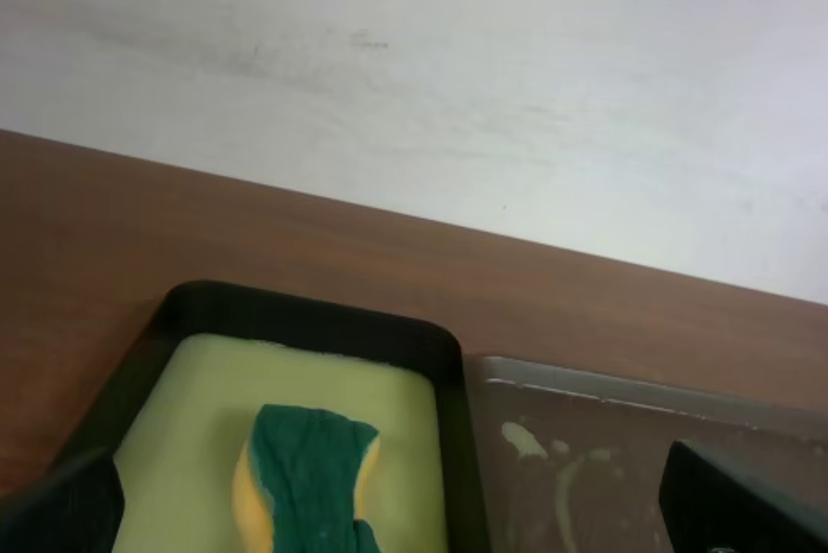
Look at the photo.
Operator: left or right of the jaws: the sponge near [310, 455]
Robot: left
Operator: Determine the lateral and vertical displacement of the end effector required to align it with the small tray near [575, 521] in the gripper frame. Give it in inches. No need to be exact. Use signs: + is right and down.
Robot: 4, 7
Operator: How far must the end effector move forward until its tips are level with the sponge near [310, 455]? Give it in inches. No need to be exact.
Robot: 5
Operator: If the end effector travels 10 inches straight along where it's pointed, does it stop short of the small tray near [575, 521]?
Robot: no
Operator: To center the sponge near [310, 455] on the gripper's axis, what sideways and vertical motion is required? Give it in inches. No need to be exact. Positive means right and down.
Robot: -2, 5
